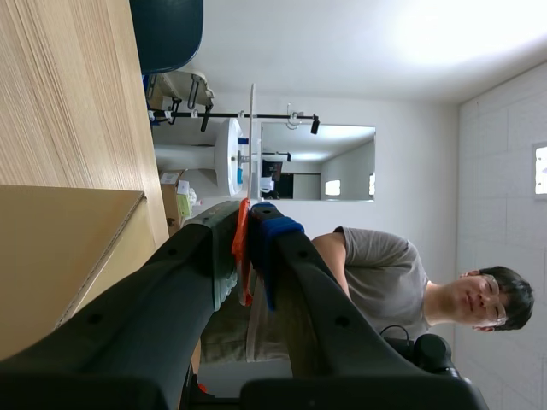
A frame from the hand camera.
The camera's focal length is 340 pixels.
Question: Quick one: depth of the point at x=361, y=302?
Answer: About 38.5in.

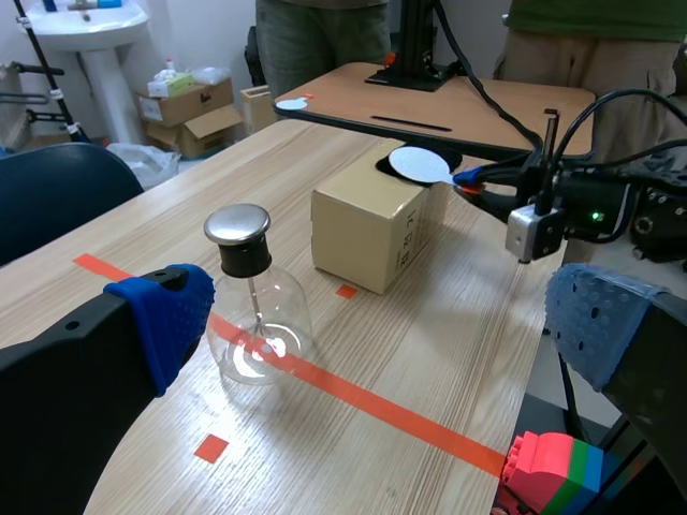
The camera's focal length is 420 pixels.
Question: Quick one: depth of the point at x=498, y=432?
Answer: About 13.8in.

